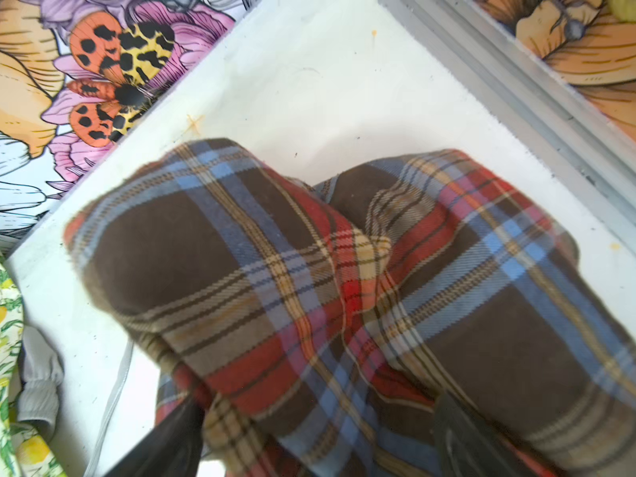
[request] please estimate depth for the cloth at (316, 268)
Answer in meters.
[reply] 0.106 m.
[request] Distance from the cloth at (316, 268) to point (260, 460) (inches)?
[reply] 2.5 in.
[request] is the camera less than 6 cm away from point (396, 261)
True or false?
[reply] False.
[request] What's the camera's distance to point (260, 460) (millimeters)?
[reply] 83 mm.
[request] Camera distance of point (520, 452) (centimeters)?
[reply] 9.0 cm.
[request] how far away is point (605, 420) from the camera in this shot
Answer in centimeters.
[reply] 8.8 cm.
